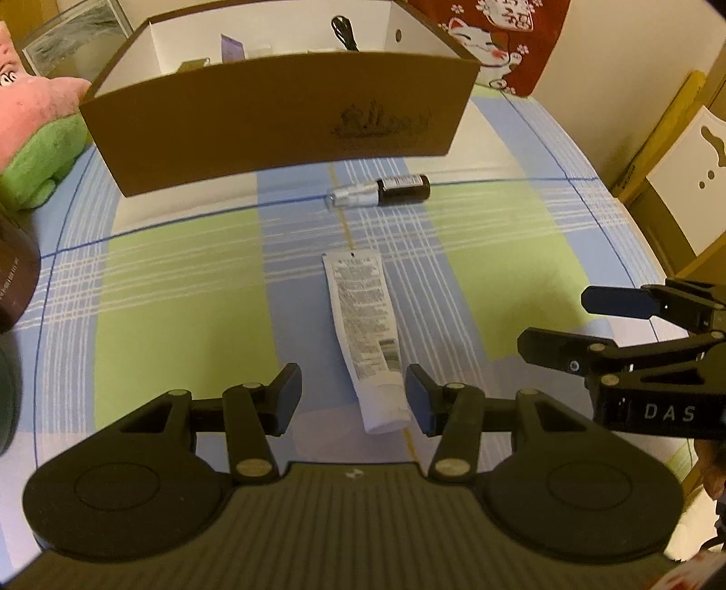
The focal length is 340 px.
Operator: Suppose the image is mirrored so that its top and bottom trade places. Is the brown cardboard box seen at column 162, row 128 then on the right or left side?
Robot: Left.
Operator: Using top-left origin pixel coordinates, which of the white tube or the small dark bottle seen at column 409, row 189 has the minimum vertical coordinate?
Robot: The small dark bottle.
